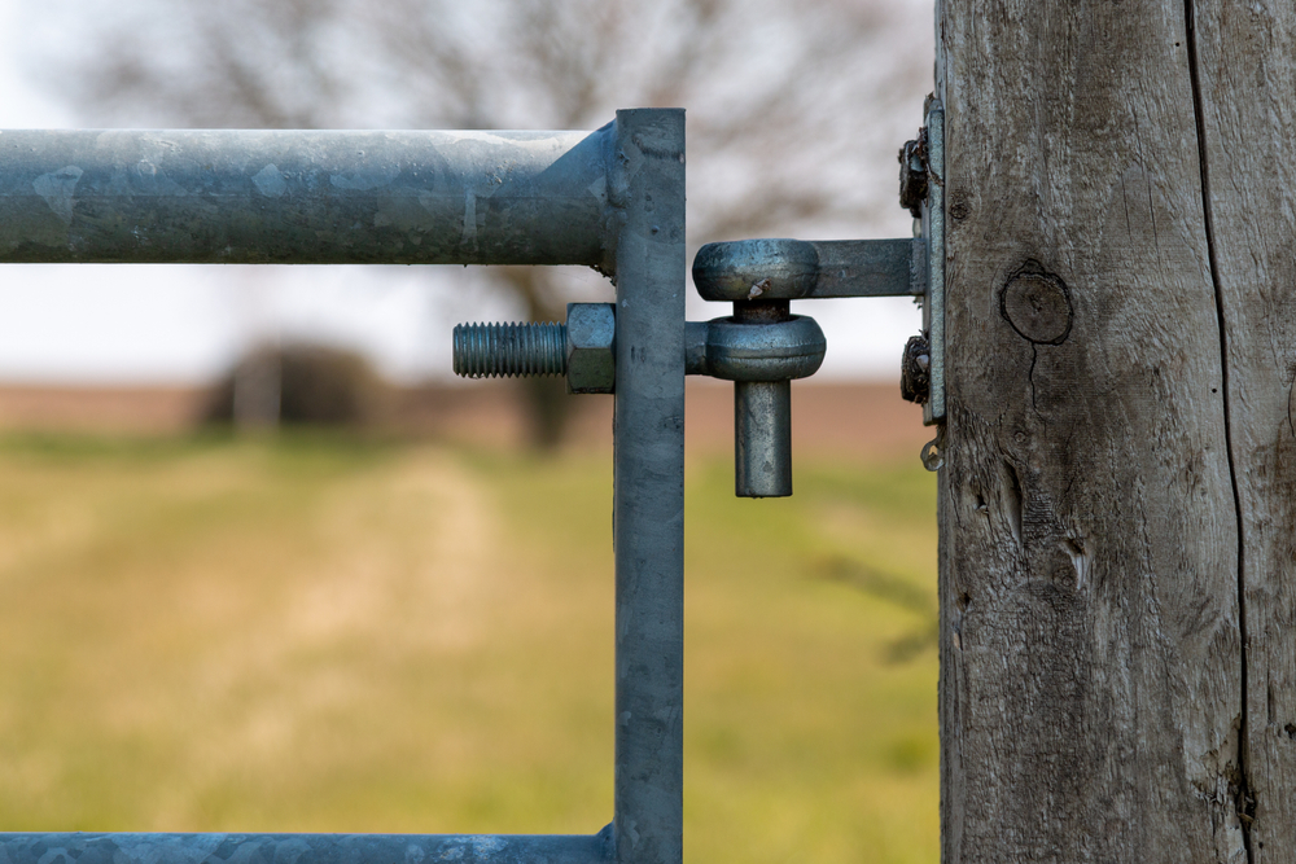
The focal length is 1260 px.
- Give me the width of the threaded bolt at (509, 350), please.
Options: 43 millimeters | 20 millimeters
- 20 millimeters
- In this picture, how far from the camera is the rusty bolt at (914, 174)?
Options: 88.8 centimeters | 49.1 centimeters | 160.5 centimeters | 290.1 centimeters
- 49.1 centimeters
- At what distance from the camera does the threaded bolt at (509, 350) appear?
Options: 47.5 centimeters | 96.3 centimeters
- 47.5 centimeters
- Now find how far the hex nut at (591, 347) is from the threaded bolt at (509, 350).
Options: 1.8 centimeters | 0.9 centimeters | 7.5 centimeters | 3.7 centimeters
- 3.7 centimeters
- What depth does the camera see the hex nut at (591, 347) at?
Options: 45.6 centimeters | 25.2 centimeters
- 45.6 centimeters
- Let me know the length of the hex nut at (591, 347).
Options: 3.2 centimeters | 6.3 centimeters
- 3.2 centimeters
